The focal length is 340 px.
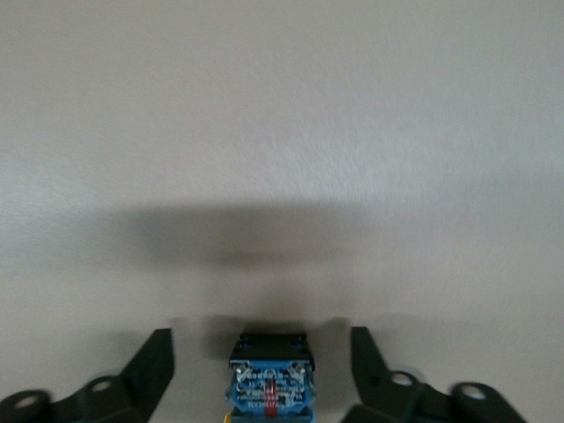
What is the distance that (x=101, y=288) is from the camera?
0.161 meters

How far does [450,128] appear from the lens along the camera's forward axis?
15.5 cm

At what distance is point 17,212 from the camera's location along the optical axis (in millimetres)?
161

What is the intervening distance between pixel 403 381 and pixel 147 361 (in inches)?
3.50

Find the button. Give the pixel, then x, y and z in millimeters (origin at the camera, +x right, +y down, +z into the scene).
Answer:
[269,375], at (-6, 66, 138)

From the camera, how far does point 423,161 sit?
15.6 cm

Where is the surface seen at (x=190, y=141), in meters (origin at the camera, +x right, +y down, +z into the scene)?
(-0.043, -0.033, 0.158)

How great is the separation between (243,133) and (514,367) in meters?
0.166

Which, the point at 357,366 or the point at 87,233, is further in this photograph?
the point at 87,233

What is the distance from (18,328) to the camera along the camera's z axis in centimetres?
16.3

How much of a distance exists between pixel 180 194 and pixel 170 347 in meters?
0.068

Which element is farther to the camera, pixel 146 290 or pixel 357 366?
pixel 146 290

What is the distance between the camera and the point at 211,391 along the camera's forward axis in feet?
0.529

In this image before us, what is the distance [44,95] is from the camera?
0.159 metres

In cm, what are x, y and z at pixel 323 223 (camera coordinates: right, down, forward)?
(1.8, 0.5, 15.8)

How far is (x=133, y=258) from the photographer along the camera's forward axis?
16.0 centimetres

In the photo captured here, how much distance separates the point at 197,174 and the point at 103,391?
9.2 cm
